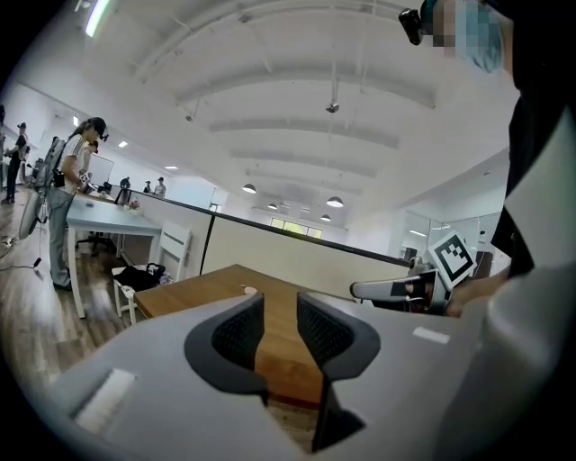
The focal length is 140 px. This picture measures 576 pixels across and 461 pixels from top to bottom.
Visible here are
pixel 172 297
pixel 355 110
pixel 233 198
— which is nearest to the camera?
pixel 172 297

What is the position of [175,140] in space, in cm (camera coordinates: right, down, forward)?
(-343.8, -273.1, 309.6)

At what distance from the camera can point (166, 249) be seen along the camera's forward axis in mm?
895

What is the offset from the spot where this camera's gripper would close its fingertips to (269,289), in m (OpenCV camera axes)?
(-0.081, 0.236, 0.485)

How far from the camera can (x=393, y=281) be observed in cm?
15.1

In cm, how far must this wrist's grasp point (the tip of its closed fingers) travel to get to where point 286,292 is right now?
56.4

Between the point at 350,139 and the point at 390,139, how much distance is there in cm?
105.3

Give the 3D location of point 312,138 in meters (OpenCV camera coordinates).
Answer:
(0.767, -2.491, 3.355)

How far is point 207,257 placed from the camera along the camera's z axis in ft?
2.880

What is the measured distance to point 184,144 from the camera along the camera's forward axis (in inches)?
131.65

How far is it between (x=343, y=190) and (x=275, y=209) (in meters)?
3.229

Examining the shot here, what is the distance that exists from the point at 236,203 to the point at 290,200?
8.691 ft

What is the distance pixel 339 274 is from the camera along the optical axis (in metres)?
0.710

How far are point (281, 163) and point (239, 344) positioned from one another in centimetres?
522.2

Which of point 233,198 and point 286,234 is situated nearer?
point 286,234

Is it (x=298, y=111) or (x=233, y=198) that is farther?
(x=233, y=198)

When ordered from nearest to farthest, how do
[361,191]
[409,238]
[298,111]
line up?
[298,111] → [409,238] → [361,191]

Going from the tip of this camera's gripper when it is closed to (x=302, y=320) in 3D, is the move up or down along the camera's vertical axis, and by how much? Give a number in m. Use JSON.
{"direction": "down", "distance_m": 0.025}

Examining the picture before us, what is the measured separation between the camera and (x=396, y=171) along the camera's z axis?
9.794 ft

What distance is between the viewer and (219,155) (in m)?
4.699

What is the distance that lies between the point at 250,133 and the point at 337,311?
472.1 cm

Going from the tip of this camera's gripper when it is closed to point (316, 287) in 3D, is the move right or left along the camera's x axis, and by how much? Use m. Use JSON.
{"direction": "right", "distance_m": 0.169}

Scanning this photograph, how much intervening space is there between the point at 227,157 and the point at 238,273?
5.783m

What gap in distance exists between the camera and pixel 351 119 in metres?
2.511

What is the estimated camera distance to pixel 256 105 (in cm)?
263.3

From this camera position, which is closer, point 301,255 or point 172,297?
point 172,297

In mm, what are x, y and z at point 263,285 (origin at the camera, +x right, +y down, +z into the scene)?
(-105, 281, 615)
